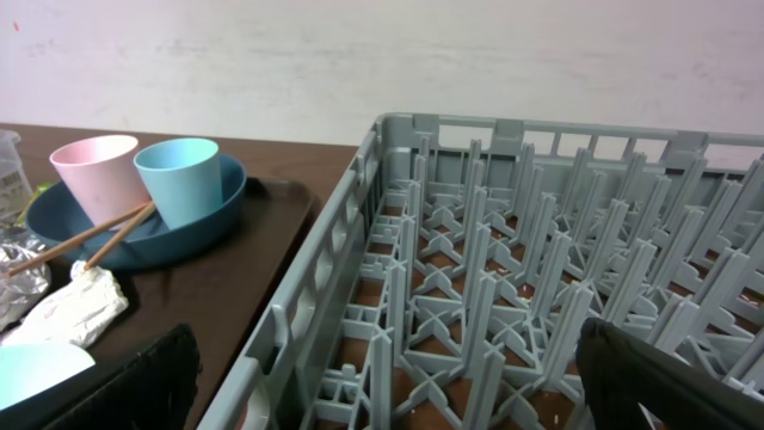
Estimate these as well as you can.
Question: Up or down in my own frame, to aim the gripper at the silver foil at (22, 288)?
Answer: down

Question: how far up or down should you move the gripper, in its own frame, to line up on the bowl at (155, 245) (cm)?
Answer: down: 9.4 cm

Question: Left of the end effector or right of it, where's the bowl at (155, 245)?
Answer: left

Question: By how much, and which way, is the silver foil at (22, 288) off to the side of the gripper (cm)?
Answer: left: 29.6 cm

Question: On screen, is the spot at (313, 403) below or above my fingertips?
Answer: below

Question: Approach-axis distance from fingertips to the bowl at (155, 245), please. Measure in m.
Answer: about 0.222 m

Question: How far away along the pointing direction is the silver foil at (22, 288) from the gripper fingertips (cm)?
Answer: about 18.9 cm

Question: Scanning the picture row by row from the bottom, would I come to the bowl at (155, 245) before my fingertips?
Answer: no

